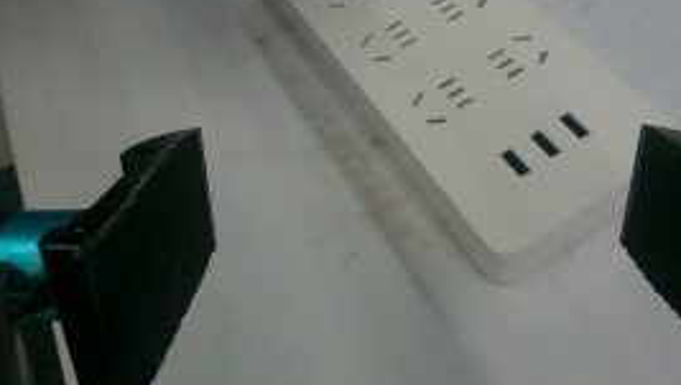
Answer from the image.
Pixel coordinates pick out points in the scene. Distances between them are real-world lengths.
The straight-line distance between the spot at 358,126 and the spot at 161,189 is 17 centimetres.
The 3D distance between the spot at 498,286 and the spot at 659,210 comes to 12 centimetres.
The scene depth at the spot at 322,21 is 26 centimetres.
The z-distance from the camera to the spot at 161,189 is 9 centimetres.
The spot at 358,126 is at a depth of 26 centimetres.
